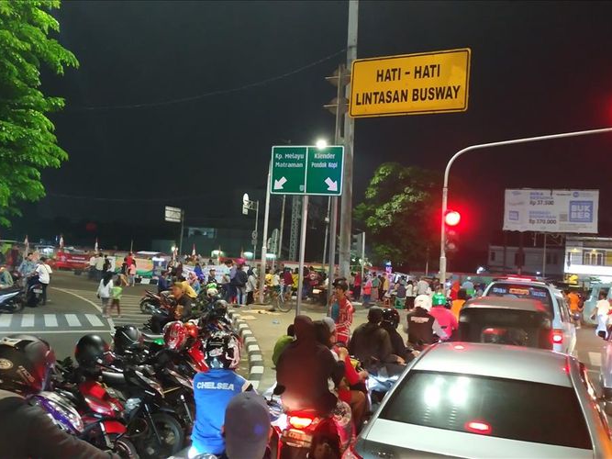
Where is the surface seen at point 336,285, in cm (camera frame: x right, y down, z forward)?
(53, 98, 944)

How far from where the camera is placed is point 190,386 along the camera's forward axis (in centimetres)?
600

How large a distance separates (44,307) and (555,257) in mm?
62577

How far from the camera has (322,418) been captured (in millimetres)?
4288

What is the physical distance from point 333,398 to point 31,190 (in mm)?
8208

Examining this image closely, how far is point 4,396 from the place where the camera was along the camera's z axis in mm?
2166

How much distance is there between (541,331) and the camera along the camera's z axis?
337 inches

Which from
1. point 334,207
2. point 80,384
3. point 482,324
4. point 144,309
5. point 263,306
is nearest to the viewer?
point 80,384

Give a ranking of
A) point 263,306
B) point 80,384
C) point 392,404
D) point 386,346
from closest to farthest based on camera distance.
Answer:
point 392,404 → point 80,384 → point 386,346 → point 263,306

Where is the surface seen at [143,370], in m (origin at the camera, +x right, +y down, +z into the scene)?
(-1.77, 1.54, 5.81)

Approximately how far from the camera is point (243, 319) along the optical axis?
16.8 metres

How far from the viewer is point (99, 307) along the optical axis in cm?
1905

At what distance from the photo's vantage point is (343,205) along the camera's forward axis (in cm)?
944

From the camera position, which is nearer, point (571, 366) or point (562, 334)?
point (571, 366)

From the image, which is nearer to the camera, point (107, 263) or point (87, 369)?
point (87, 369)

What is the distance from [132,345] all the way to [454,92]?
5748 mm

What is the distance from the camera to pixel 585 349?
49.9 feet

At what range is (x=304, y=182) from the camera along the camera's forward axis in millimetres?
8532

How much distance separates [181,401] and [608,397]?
430 centimetres

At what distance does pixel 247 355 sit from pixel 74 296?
1428cm

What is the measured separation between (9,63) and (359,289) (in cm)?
2115

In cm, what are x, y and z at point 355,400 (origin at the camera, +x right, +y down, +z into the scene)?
(50, 171, 537)

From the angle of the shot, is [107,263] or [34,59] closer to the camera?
[34,59]
